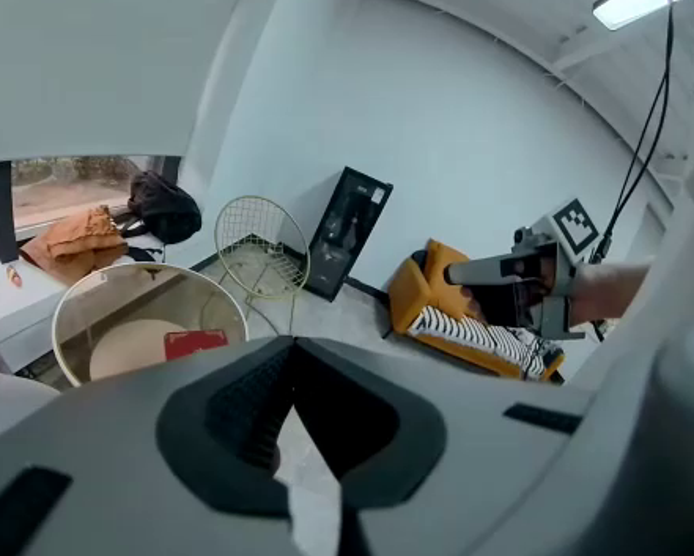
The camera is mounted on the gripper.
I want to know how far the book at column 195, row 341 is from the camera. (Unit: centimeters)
57.6
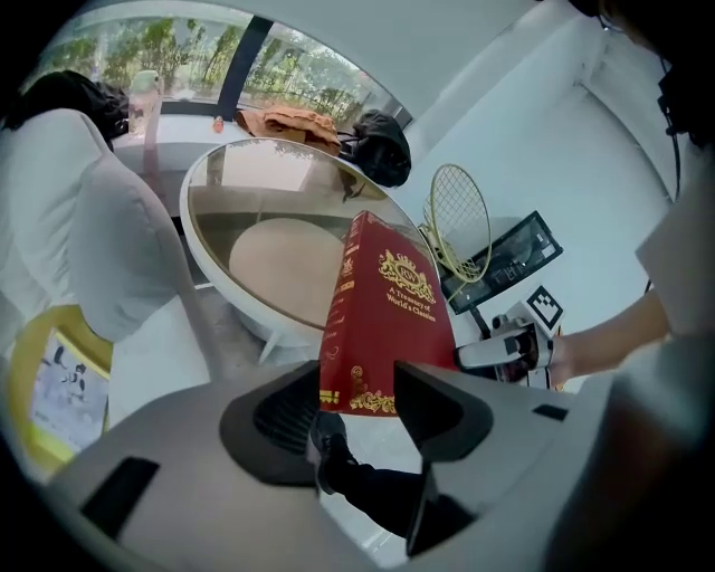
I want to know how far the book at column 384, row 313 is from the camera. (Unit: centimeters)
16.7
